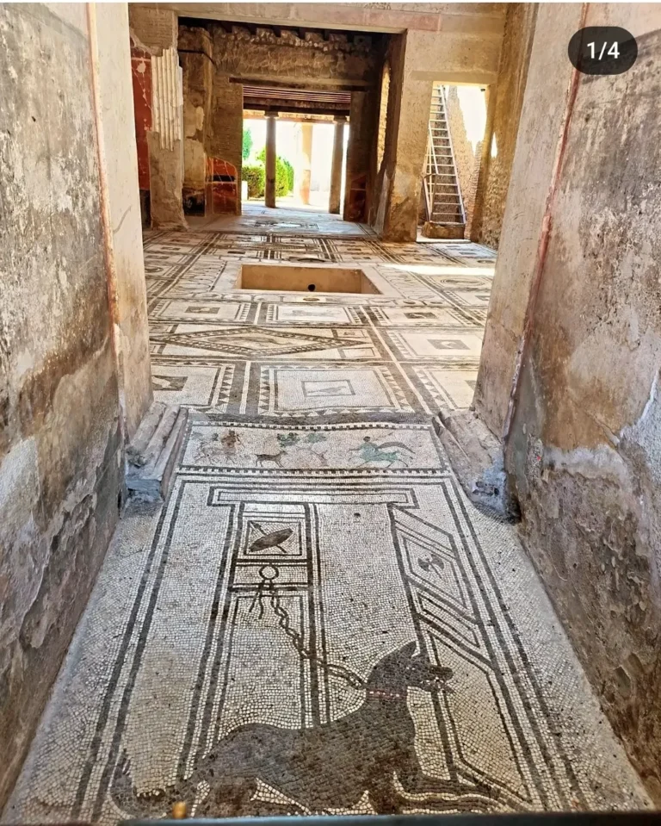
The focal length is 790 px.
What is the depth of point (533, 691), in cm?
328.9
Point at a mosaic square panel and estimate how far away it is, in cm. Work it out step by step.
Position in the image: (313, 448)
Edges: (187, 448), (440, 450)
Size in pixels = sqrt((440 - 187)**2 + (450 - 448)**2) = 253 px
True size ~ 156.3 cm
Depth = focal length * true size / size in pixels = 790 * 156.3 / 253 = 488.1 cm
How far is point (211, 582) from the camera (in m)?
3.709
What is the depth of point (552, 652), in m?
3.455
